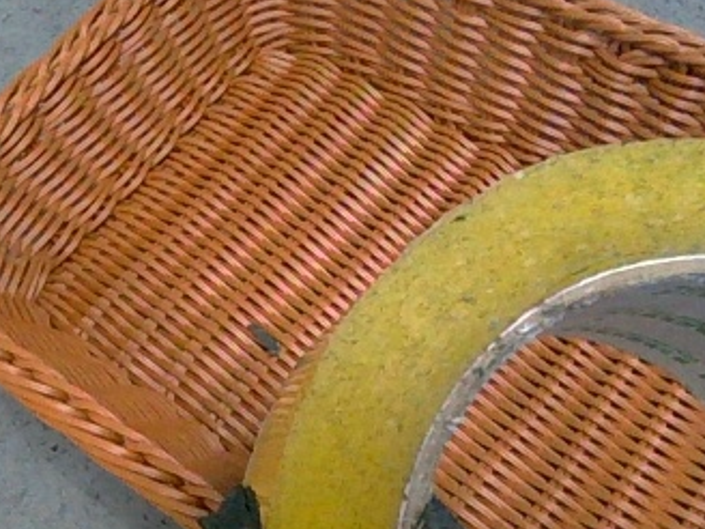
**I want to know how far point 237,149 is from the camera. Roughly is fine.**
Point 237,149 sits about 37 centimeters away.

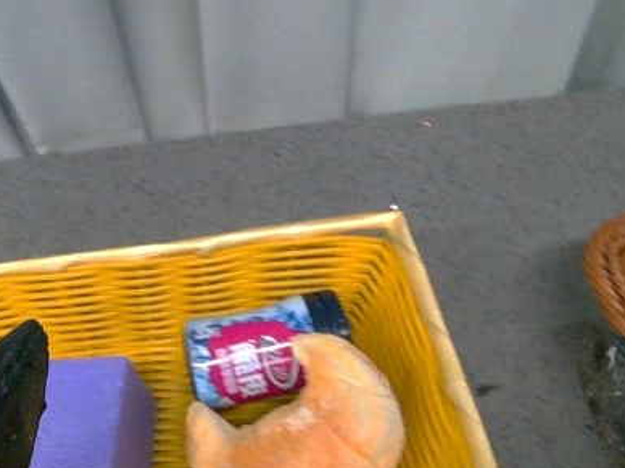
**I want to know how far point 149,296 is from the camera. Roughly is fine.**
Point 149,296 sits about 33 centimeters away.

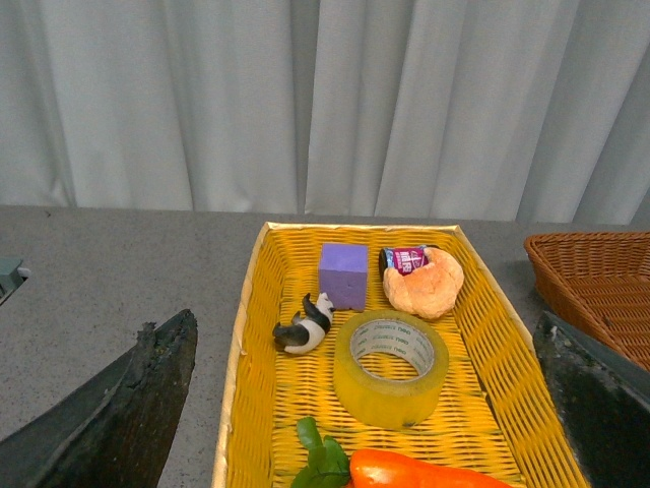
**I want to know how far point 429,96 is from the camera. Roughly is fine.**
Point 429,96 sits about 60 centimeters away.

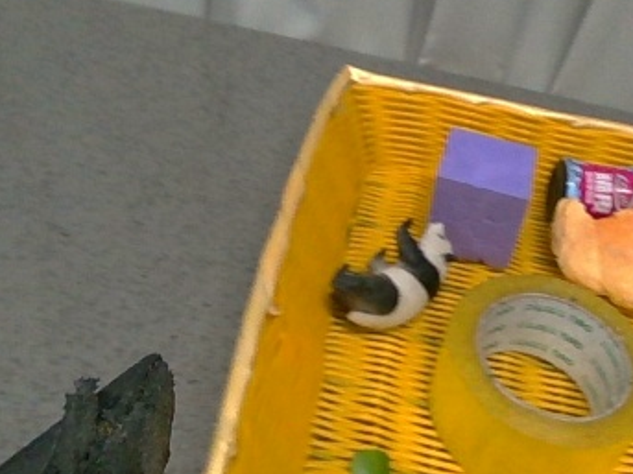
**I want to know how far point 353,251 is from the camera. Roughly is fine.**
Point 353,251 sits about 47 centimeters away.

